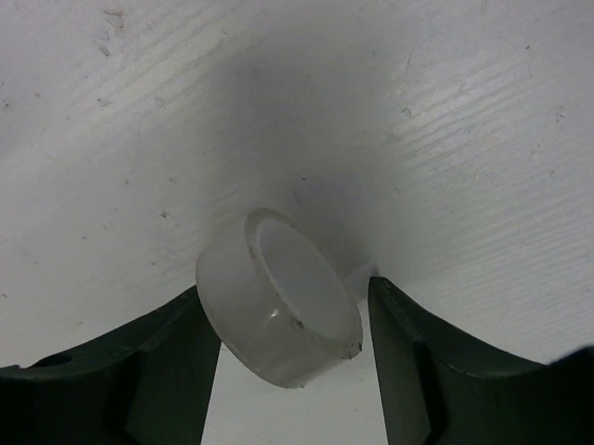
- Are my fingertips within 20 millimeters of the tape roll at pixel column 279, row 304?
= no
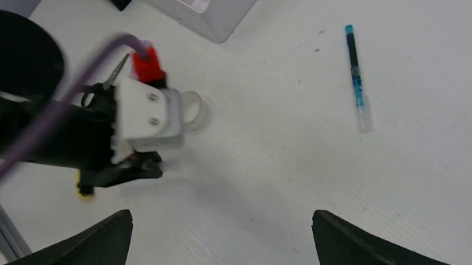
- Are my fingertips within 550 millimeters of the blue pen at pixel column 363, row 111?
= yes
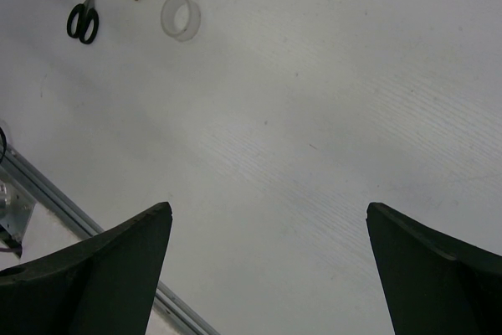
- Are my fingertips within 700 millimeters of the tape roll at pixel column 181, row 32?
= yes
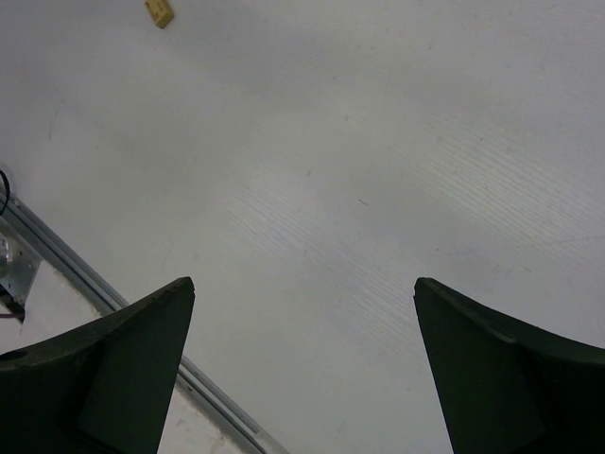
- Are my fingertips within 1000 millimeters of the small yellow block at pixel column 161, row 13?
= yes
